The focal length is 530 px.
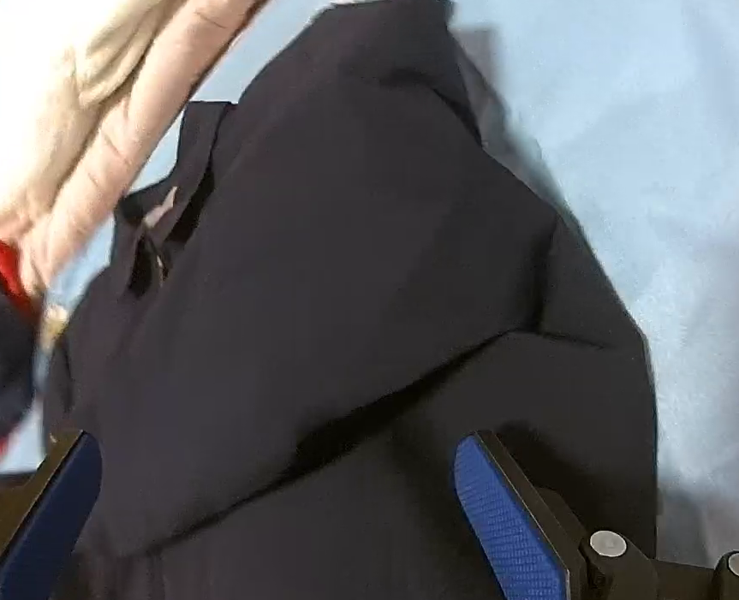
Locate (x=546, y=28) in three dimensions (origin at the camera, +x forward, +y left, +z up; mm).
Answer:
(174, -71, 101)

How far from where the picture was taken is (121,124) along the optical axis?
18.69 inches

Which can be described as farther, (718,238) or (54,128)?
(54,128)

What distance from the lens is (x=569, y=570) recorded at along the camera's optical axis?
0.07 metres

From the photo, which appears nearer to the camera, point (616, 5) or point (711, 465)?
point (711, 465)

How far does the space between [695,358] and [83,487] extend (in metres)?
0.13

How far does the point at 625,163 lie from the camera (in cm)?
13.7

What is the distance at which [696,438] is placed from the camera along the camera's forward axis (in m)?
0.10

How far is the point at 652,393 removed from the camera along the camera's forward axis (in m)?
0.11

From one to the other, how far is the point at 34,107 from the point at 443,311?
50.1 cm

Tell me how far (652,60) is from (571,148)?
0.136 feet

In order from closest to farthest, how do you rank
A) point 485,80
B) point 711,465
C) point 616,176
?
point 711,465 → point 616,176 → point 485,80

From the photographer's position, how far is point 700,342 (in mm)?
104

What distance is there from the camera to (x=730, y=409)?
0.09m

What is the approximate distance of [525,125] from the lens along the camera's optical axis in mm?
171

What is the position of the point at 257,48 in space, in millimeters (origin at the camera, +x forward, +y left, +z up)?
(389, 86, 206)

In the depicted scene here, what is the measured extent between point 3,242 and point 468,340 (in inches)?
27.57

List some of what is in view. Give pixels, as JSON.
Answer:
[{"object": "jacket", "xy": [334, 307]}]
